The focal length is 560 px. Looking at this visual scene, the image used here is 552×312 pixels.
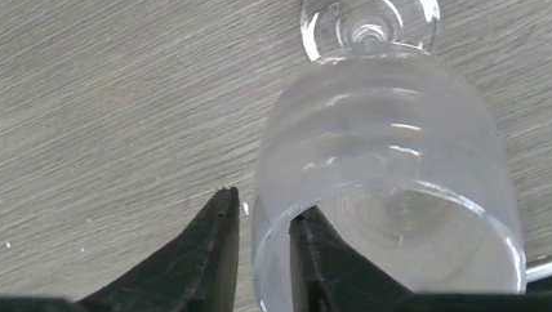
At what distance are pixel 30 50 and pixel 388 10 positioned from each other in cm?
18.9

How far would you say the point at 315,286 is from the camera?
84 millimetres

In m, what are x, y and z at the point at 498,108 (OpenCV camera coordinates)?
(0.115, -0.025, 0.289)

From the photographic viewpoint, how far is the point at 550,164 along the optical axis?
301mm

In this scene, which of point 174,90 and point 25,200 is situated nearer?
point 174,90

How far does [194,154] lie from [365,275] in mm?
236

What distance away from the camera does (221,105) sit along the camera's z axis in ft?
0.986

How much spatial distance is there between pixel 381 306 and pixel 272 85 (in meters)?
0.225

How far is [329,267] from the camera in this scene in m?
0.092

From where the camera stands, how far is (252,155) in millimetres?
312

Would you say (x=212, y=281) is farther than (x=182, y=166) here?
No

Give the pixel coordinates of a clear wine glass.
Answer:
(381, 164)

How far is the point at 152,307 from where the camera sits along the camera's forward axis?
73mm

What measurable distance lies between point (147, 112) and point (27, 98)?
68 mm

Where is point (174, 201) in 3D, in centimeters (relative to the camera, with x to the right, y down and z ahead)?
(-6.0, 2.7, 33.1)

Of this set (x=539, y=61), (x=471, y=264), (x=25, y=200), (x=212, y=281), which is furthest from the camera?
(x=25, y=200)

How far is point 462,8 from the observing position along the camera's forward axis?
267mm

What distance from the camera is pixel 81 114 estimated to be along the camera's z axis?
310 mm
